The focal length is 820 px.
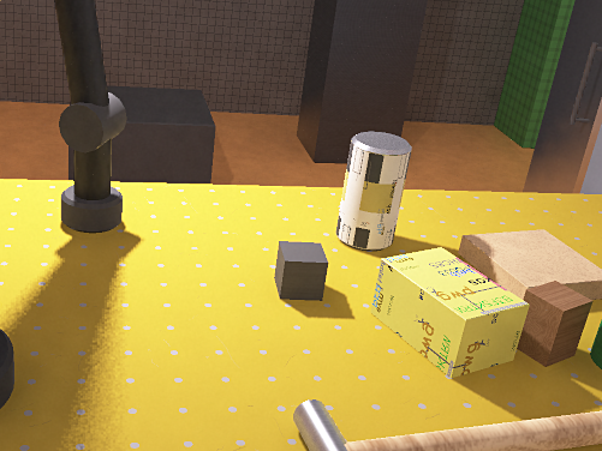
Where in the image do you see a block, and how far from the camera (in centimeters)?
(553,323), 75.9 centimeters

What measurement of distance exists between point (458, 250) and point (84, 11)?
49.4 cm

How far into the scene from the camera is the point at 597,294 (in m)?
0.905

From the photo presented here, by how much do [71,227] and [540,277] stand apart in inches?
19.77

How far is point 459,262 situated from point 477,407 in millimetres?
157

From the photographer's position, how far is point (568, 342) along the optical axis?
780mm

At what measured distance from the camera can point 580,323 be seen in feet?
2.554

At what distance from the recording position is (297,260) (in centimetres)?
80.5

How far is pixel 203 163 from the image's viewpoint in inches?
91.56

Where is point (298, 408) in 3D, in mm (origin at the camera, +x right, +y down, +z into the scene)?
(-2, 140, 631)

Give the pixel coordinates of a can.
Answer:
(373,190)

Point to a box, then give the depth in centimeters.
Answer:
(534, 263), 91.4 centimeters

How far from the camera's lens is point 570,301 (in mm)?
767

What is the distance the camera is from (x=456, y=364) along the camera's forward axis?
0.729m

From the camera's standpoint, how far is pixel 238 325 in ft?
2.509

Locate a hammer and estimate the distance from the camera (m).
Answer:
(456, 448), 0.617 m

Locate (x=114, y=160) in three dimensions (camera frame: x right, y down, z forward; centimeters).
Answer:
(-51.8, -18.3, 226.0)
